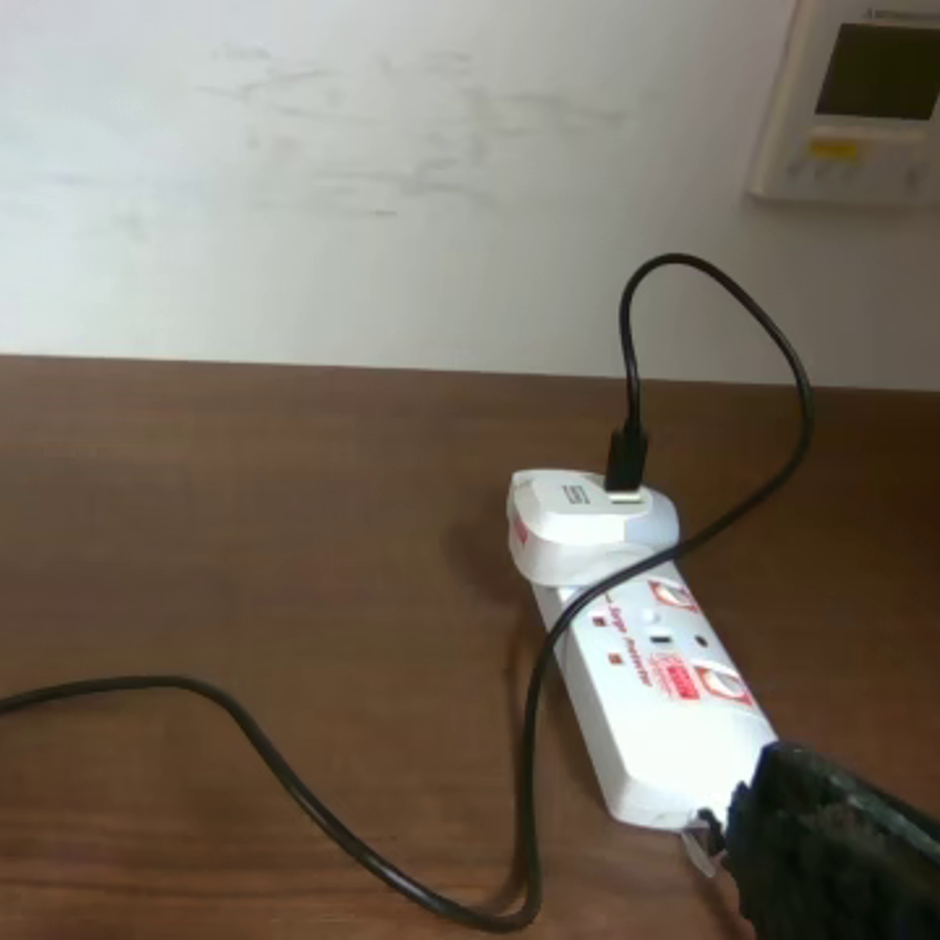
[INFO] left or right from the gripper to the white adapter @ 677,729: right
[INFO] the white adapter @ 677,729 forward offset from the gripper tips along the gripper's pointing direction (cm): 16.3
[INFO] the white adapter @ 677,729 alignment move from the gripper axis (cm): right 11.6; down 13.8
